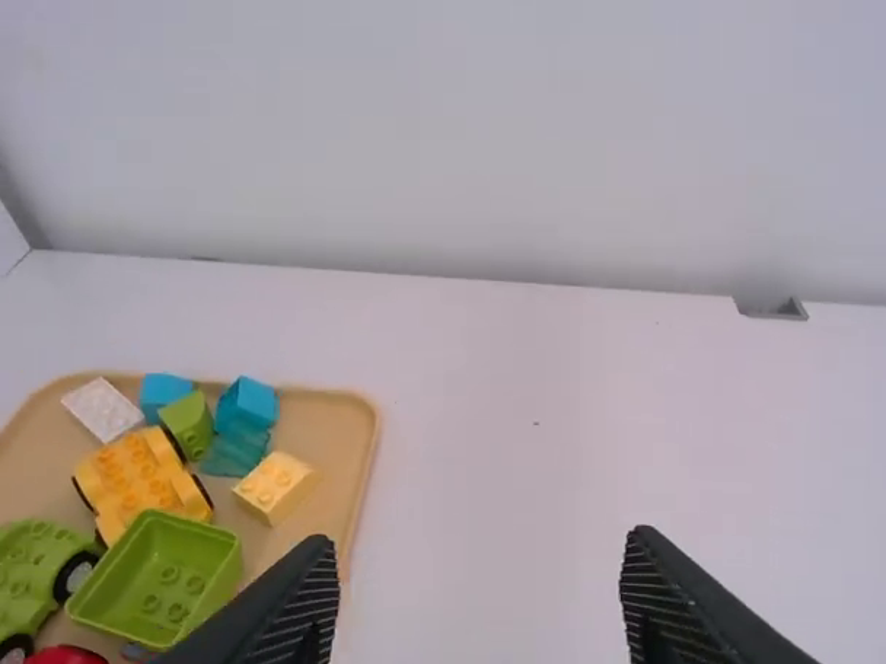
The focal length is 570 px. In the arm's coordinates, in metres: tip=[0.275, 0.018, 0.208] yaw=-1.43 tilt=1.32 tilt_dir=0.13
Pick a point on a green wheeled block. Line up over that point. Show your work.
Green wheeled block: pixel (38, 577)
Spot straight below the gripper: below the picture
Gap right in the picture ~ -0.237 m
Gap up in the picture ~ 0.107 m
Picture right, in the arm's axes = (cos(yaw), sin(yaw)) = (cos(-1.43), sin(-1.43)) = (0.140, -0.990)
Picture up, in the arm's axes = (-sin(yaw), cos(yaw)) = (0.990, 0.140)
Move = gap right * picture right + gap up * picture up = -0.237 * (0.140, -0.990) + 0.107 * (0.990, 0.140) = (0.073, 0.250) m
Goal = tip + move = (0.275, 0.018) + (0.073, 0.250) = (0.348, 0.268) m
Length of the move = sqrt(0.073**2 + 0.250**2) = 0.260 m
Lined up before the move (within 0.02 m)? 0.260 >= 0.02, so no
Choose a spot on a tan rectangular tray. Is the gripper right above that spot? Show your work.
Tan rectangular tray: pixel (334, 439)
Spot straight below the gripper: below the picture
Gap right in the picture ~ -0.100 m
Gap up in the picture ~ 0.227 m
Picture right, in the arm's axes = (cos(yaw), sin(yaw)) = (cos(-1.43), sin(-1.43)) = (0.140, -0.990)
Picture up, in the arm's axes = (-sin(yaw), cos(yaw)) = (0.990, 0.140)
Move = gap right * picture right + gap up * picture up = -0.100 * (0.140, -0.990) + 0.227 * (0.990, 0.140) = (0.211, 0.131) m
Goal = tip + move = (0.275, 0.018) + (0.211, 0.131) = (0.486, 0.149) m
Length of the move = sqrt(0.211**2 + 0.131**2) = 0.248 m
Lined up (within 0.02 m)? 0.248 >= 0.02, so no
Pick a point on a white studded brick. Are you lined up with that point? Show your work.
White studded brick: pixel (102, 411)
Spot straight below the gripper: below the picture
Gap right in the picture ~ -0.269 m
Gap up in the picture ~ 0.238 m
Picture right, in the arm's axes = (cos(yaw), sin(yaw)) = (cos(-1.43), sin(-1.43)) = (0.140, -0.990)
Picture up, in the arm's axes = (-sin(yaw), cos(yaw)) = (0.990, 0.140)
Move = gap right * picture right + gap up * picture up = -0.269 * (0.140, -0.990) + 0.238 * (0.990, 0.140) = (0.198, 0.300) m
Goal = tip + move = (0.275, 0.018) + (0.198, 0.300) = (0.473, 0.318) m
Length of the move = sqrt(0.198**2 + 0.300**2) = 0.359 m
Lined up (within 0.02 m)? 0.359 >= 0.02, so no
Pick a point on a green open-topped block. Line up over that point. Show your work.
Green open-topped block: pixel (158, 577)
Spot straight below the gripper: below the picture
Gap right in the picture ~ -0.173 m
Gap up in the picture ~ 0.109 m
Picture right, in the arm's axes = (cos(yaw), sin(yaw)) = (cos(-1.43), sin(-1.43)) = (0.140, -0.990)
Picture up, in the arm's axes = (-sin(yaw), cos(yaw)) = (0.990, 0.140)
Move = gap right * picture right + gap up * picture up = -0.173 * (0.140, -0.990) + 0.109 * (0.990, 0.140) = (0.084, 0.187) m
Goal = tip + move = (0.275, 0.018) + (0.084, 0.187) = (0.359, 0.205) m
Length of the move = sqrt(0.084**2 + 0.187**2) = 0.205 m
Lined up before the move (within 0.02 m)? 0.205 >= 0.02, so no
